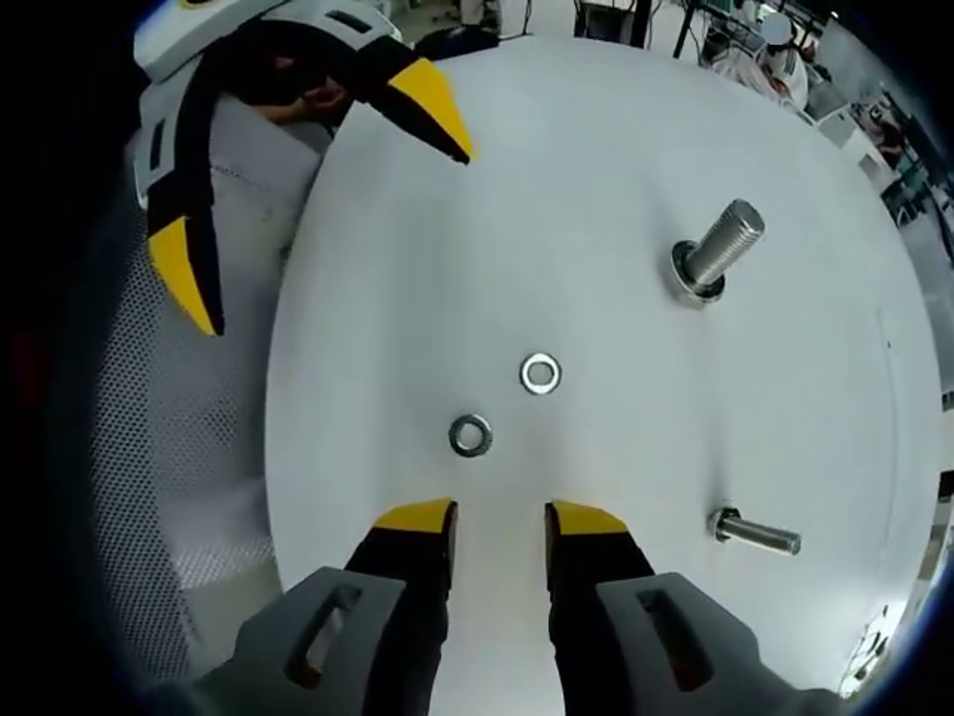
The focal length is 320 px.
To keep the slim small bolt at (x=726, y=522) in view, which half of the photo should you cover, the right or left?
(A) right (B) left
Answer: (B)
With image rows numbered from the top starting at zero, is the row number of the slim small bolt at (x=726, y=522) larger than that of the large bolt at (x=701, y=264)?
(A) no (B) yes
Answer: (B)
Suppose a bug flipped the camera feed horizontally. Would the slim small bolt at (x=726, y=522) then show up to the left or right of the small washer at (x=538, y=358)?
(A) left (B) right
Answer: (A)
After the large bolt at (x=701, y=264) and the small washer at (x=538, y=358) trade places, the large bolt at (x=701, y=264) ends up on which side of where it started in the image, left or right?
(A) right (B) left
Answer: (B)
